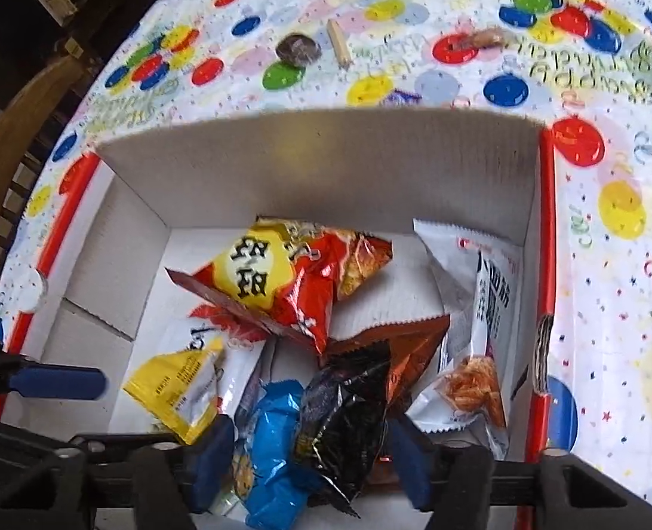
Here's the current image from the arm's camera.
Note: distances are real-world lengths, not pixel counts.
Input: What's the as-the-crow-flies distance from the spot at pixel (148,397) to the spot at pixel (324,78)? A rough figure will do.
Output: roughly 32 cm
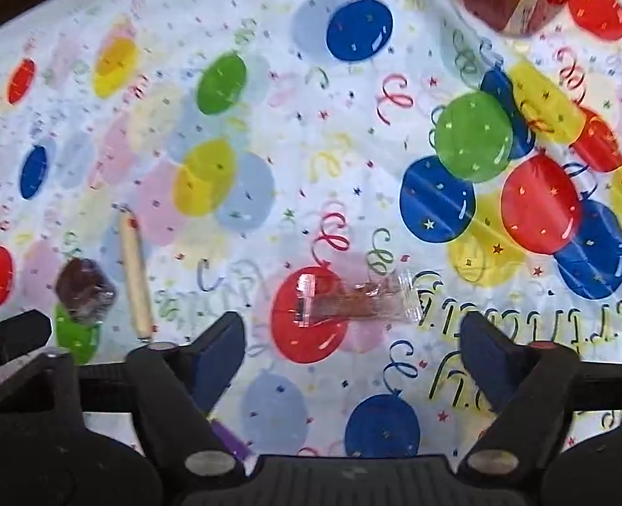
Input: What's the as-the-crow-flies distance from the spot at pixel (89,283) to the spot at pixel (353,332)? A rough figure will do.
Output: roughly 16 cm
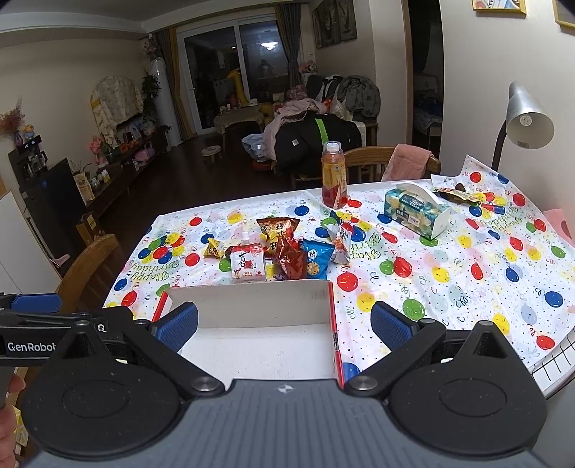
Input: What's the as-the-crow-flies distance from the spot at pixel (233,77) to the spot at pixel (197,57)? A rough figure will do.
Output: roughly 84 cm
